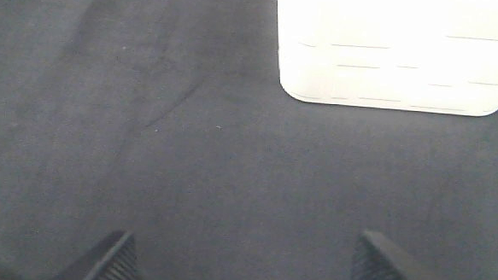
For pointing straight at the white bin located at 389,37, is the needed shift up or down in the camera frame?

up

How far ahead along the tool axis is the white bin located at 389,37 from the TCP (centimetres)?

23.5 cm

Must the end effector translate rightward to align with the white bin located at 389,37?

yes

